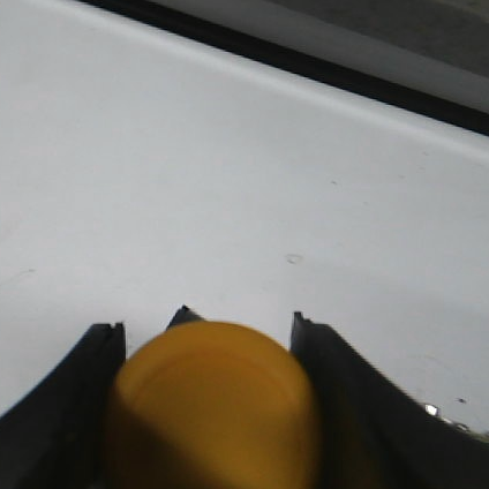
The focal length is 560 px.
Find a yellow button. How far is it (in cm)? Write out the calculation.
Pixel: (212, 441)
Endpoints: (105, 427), (320, 427)
Size in pixels = 320 - 105 = 215 px
True size ≈ 3.7 cm
Distance from the camera = focal length * true size / size in pixels = 560 * 3.7 / 215 = 9.6 cm
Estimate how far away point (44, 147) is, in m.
0.33
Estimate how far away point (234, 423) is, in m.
0.10
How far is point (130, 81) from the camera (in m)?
0.35
